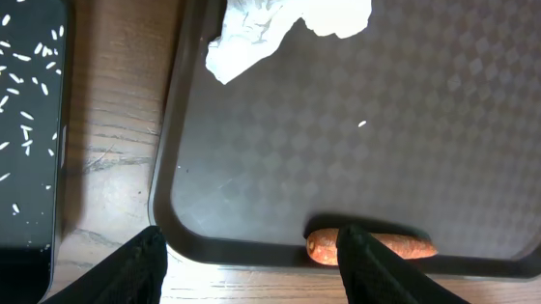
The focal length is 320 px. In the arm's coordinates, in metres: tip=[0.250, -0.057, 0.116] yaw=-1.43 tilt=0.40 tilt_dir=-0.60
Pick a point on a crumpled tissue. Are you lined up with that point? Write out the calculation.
Crumpled tissue: pixel (291, 10)
Spot straight below the gripper: (197, 150)
Error right in the image ≈ 0.052 m
Error up in the image ≈ 0.089 m
Image right, in the arm's axes = (cos(yaw), sin(yaw)) = (cos(-1.43), sin(-1.43)) = (0.140, -0.990)
Image up, in the arm's axes = (-sin(yaw), cos(yaw)) = (0.990, 0.140)
Move = error right × image right + error up × image up = 0.052 × (0.140, -0.990) + 0.089 × (0.990, 0.140) = (0.095, -0.039) m
New position = tip + move = (0.250, -0.057) + (0.095, -0.039) = (0.345, -0.096) m
Length of the move = √(0.095² + (-0.039)²) = 0.103 m
Lined up (within 0.02 m)? 0.103 ≥ 0.02, so no
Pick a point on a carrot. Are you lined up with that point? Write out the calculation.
Carrot: pixel (405, 246)
Spot straight below the gripper: (197, 150)
Error right in the image ≈ 0.166 m
Error up in the image ≈ -0.086 m
Image right, in the arm's axes = (cos(yaw), sin(yaw)) = (cos(-1.43), sin(-1.43)) = (0.140, -0.990)
Image up, in the arm's axes = (-sin(yaw), cos(yaw)) = (0.990, 0.140)
Move = error right × image right + error up × image up = 0.166 × (0.140, -0.990) + (-0.086) × (0.990, 0.140) = (-0.062, -0.176) m
New position = tip + move = (0.250, -0.057) + (-0.062, -0.176) = (0.188, -0.233) m
Length of the move = √((-0.062)² + (-0.176)²) = 0.187 m
Lined up (within 0.02 m)? 0.187 ≥ 0.02, so no
